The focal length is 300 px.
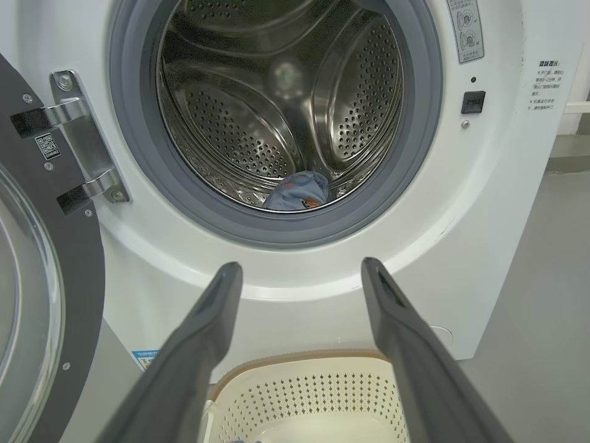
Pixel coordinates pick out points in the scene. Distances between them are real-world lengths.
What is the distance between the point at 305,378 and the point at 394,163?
1.112ft

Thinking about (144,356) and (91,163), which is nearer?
(91,163)

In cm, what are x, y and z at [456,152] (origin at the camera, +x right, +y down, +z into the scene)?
(17.8, -7.6, 32.1)

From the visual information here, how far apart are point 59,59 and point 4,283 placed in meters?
0.193

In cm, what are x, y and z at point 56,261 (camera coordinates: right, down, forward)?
(-19.4, 3.3, 25.2)

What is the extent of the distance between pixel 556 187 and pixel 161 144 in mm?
1276

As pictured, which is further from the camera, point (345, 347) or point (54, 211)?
point (345, 347)

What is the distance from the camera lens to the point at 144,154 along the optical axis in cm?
31.8

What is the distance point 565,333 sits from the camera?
1.787 feet

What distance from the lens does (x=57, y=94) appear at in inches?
10.90

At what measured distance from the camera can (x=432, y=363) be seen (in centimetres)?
6.5

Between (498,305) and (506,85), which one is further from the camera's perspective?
(498,305)

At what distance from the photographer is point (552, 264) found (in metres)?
0.701

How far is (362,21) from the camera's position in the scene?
19.91 inches

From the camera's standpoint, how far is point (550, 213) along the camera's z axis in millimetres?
881

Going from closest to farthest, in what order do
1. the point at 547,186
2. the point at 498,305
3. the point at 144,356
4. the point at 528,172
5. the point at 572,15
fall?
the point at 572,15
the point at 528,172
the point at 144,356
the point at 498,305
the point at 547,186

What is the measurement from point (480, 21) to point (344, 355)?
428 mm

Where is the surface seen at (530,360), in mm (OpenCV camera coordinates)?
(419, 249, 512)

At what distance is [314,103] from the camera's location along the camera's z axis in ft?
1.978

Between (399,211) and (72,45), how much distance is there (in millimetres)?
366

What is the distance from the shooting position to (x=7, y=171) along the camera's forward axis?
0.220m

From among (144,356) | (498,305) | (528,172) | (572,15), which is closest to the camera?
(572,15)

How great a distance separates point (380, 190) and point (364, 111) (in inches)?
12.41
